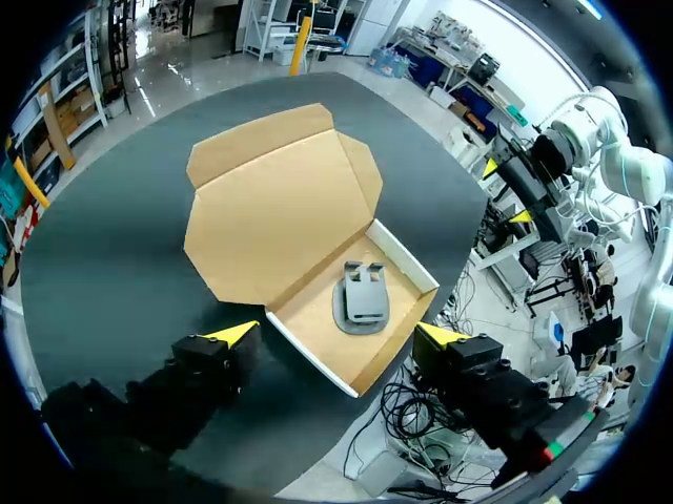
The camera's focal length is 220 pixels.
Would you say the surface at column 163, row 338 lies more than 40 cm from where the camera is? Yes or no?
no
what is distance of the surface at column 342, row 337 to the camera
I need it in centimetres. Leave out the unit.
26.7
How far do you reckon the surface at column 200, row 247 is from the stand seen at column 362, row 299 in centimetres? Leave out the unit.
19.7
